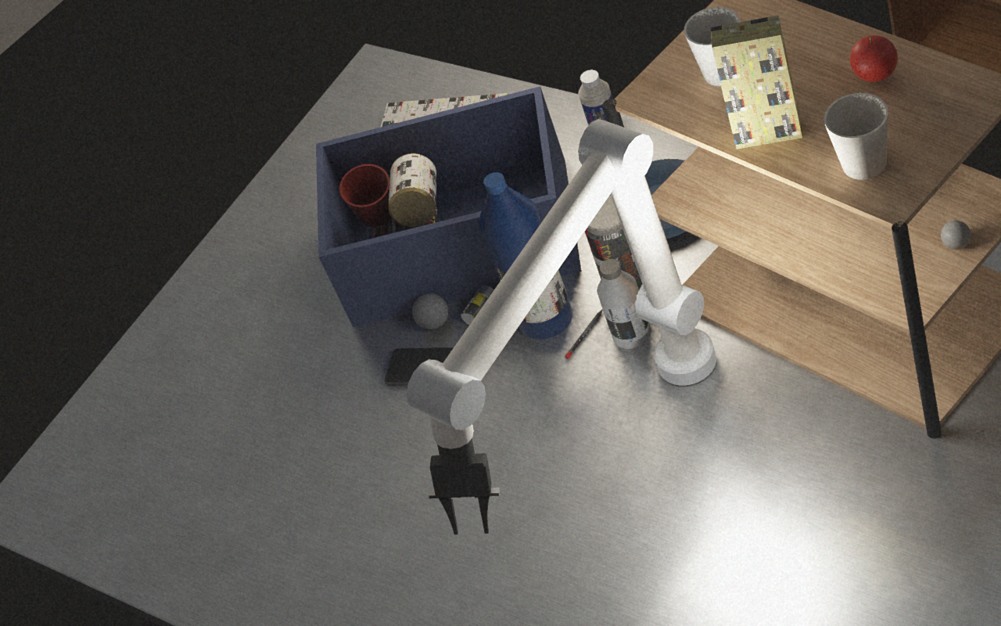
the box at x=756, y=81 further from lens than the pencil at x=583, y=335
No.

pixel x=620, y=79 further from lens than the can at x=412, y=190
Yes.

pixel x=484, y=144 further from lens than pixel x=56, y=248
No.

pixel x=888, y=27 further from lens than the ball at x=430, y=311
Yes.

What distance separates the pencil at x=583, y=335 from the can at x=412, y=190, in m? Tell me briefly.
Approximately 0.35 meters.

If I drew a straight line from the box at x=756, y=81 to pixel x=888, y=27, how long would it be, in m? Tell me briefly.
About 2.14 meters.

Tell me how far into the scene pixel x=418, y=222 sits, measured from the camera. Measure in m. Tell me briefly.
About 3.13 meters.

What is the direct line distance between pixel x=418, y=222 and pixel x=484, y=144, in m? Tell me briefly.
Estimated: 0.22 meters.

